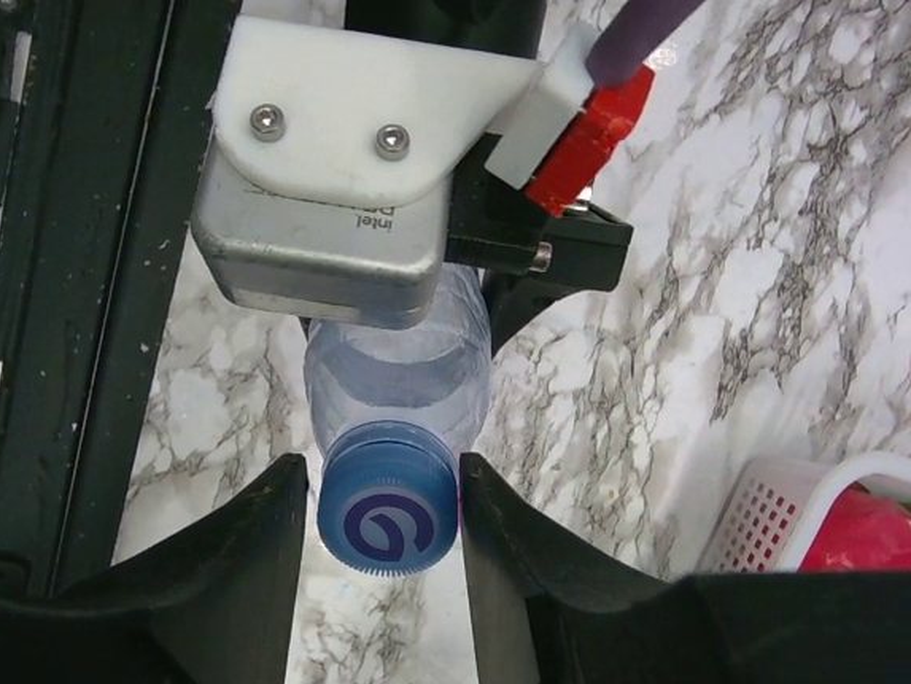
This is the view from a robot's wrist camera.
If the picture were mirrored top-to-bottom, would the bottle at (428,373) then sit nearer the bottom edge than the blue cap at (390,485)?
Yes.

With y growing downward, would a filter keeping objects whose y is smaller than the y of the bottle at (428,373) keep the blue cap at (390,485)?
No.

